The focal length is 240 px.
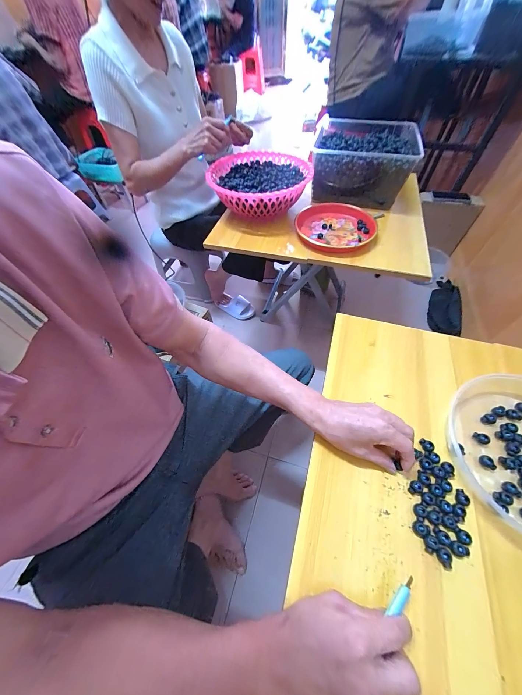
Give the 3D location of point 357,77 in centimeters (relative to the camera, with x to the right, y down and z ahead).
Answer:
(48.3, -135.6, 120.2)

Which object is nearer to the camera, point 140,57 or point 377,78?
point 140,57

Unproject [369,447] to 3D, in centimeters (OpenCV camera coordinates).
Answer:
(14.4, 13.3, 31.8)

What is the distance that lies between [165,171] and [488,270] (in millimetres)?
1492

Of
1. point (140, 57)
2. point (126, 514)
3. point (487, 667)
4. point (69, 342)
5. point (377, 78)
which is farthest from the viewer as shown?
point (377, 78)

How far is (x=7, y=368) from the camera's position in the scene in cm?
16.6

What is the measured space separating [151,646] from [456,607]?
0.330 m

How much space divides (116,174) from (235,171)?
1.523 meters

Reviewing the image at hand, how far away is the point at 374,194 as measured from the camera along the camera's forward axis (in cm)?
76.1

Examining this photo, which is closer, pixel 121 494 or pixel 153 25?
pixel 121 494

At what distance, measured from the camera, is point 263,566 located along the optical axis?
25.52 inches

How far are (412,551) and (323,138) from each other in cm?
109.6

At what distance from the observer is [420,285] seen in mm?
1326

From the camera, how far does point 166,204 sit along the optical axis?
85.5 centimetres

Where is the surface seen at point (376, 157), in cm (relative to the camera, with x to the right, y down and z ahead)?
(30.8, -50.7, 63.9)

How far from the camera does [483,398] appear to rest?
39.6 cm

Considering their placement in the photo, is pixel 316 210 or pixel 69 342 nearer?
pixel 69 342

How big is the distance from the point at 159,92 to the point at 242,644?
1.140 m

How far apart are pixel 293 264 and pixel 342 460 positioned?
102.2 centimetres

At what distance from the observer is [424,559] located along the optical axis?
29.0cm

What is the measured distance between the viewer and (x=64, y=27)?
4.561ft

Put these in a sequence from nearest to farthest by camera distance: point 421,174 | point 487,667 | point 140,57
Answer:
point 487,667 → point 140,57 → point 421,174

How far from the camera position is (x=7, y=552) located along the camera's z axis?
9.05 inches
